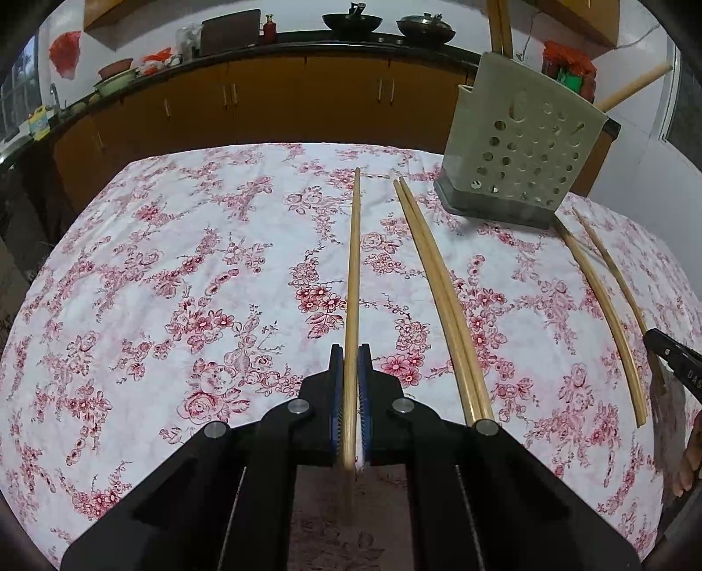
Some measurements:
Which one's nearer, point (220, 250) or point (396, 149)?
Point (220, 250), I think.
Which one's nearer, the single chopstick at pixel (353, 263) or point (150, 138)?
The single chopstick at pixel (353, 263), I think.
Which one's nearer, point (273, 171) or point (426, 106)?
Point (273, 171), I think.
Which one's nearer, point (212, 119) or point (532, 316)?
Point (532, 316), I think.
Can you estimate how far point (212, 119) is from the single chopstick at pixel (353, 263)?
They're about 1462mm apart.
How far from point (220, 250) is point (532, 316)?
roughly 224mm
